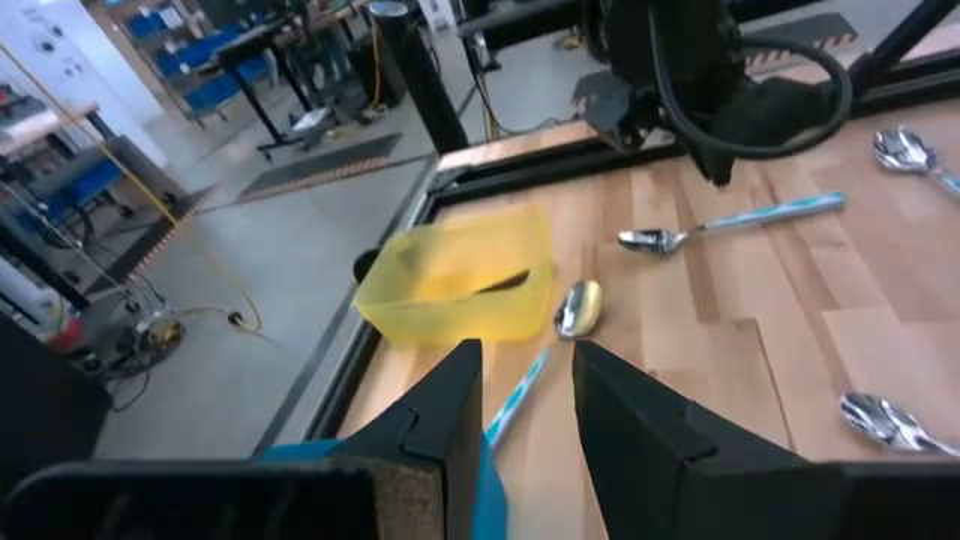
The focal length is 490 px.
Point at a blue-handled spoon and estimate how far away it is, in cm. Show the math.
Location: (651, 240)
Opposite edges: (624, 247), (843, 205)
Size in the image = sqrt((843 - 624)**2 + (247 - 205)**2) = 223 px
True size ~ 19.7 cm
Depth = focal length * true size / size in the image = 490 * 19.7 / 223 = 43.3 cm
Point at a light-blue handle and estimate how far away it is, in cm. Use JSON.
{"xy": [812, 204], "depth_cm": 44.1}
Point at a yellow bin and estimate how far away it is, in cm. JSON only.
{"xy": [435, 270], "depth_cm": 57.2}
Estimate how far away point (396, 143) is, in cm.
359.3
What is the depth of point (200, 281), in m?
2.96
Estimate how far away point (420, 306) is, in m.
0.45
